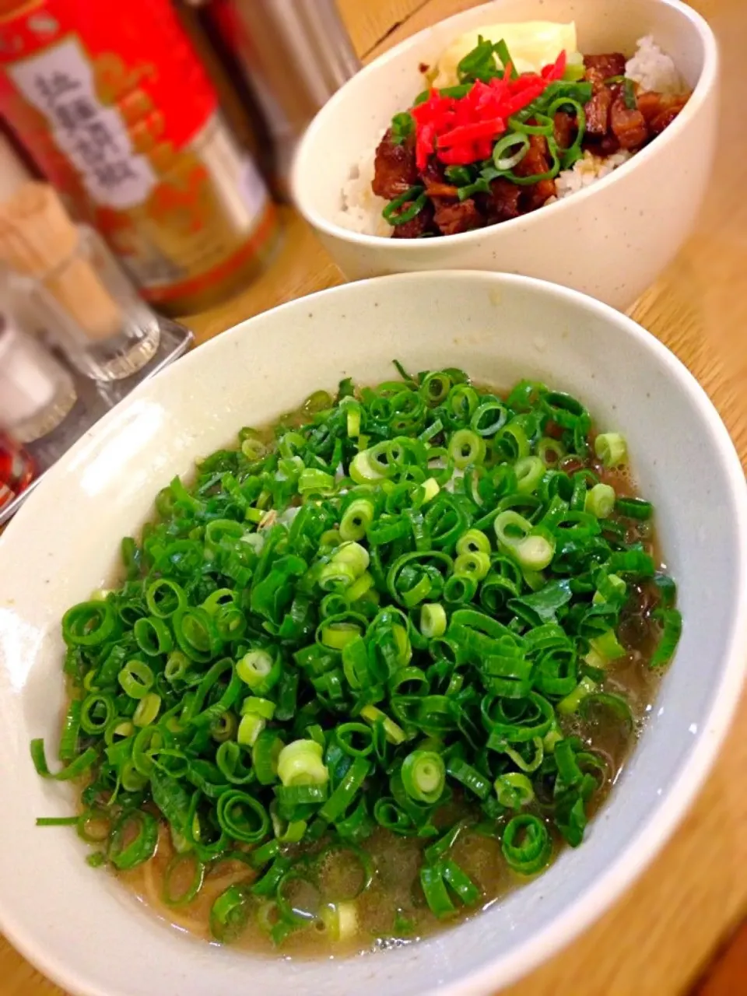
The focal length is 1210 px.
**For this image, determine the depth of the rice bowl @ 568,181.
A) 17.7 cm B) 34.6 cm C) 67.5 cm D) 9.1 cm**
B

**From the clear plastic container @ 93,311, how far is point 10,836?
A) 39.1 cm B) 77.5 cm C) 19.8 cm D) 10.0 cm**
C

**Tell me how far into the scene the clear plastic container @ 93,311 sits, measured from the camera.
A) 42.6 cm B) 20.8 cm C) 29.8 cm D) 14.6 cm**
A

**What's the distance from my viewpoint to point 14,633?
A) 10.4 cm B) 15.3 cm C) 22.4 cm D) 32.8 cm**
D

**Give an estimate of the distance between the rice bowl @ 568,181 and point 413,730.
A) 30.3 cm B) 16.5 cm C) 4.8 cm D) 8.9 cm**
B

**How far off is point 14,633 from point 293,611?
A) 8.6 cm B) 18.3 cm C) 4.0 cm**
A

